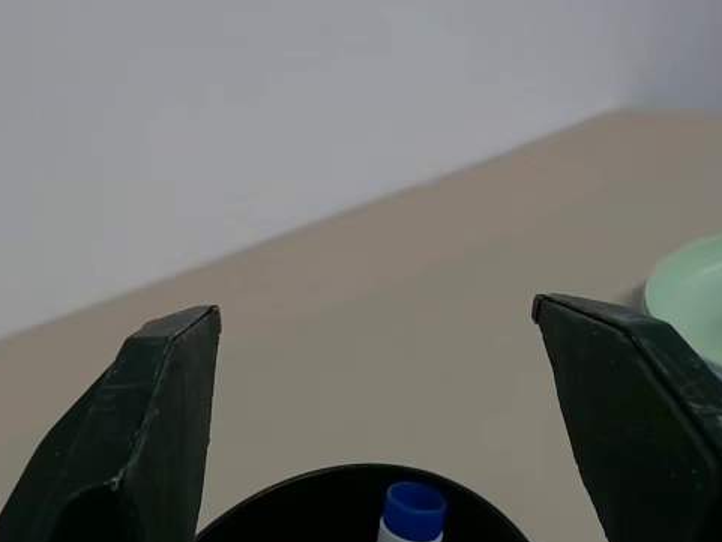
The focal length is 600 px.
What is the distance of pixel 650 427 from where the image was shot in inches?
2.85

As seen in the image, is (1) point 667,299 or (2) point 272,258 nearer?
(1) point 667,299

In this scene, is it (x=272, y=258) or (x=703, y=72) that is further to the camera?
(x=703, y=72)

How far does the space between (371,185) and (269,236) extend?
0.134m

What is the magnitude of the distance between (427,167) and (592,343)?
624mm

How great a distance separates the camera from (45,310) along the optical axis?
1.670 ft

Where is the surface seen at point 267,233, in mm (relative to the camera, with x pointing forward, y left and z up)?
(606, 98, 38)

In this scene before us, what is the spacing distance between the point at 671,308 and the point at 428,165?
389mm

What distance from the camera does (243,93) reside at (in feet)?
1.793

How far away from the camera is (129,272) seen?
1.765ft

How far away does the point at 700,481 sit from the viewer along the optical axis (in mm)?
64

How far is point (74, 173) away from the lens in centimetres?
48.7

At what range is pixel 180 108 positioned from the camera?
51.8 centimetres

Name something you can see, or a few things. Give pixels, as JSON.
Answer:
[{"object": "marker", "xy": [406, 533]}]

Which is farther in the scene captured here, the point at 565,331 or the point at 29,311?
the point at 29,311

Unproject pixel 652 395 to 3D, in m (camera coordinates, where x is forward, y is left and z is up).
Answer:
(0.072, -0.034, -0.015)

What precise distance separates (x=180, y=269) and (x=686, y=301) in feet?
1.382

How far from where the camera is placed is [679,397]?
0.068m
